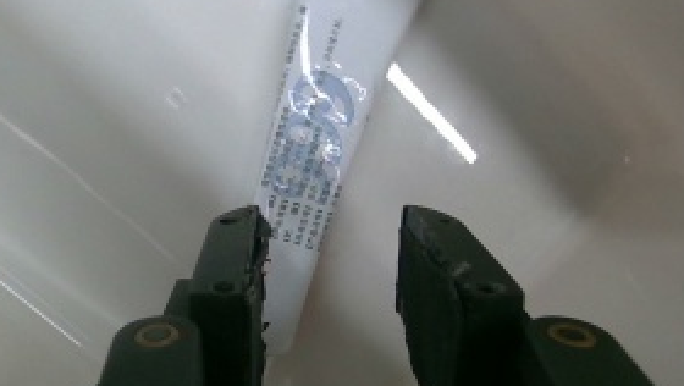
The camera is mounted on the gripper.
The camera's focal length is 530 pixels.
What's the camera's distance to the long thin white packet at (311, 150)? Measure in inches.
5 in
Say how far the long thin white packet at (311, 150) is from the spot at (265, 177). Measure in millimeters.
14 mm
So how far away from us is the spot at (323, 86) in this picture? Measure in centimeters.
14 cm
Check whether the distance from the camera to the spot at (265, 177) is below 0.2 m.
yep
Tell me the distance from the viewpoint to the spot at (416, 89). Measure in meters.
0.14 m
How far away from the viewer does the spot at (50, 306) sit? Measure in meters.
0.15 m
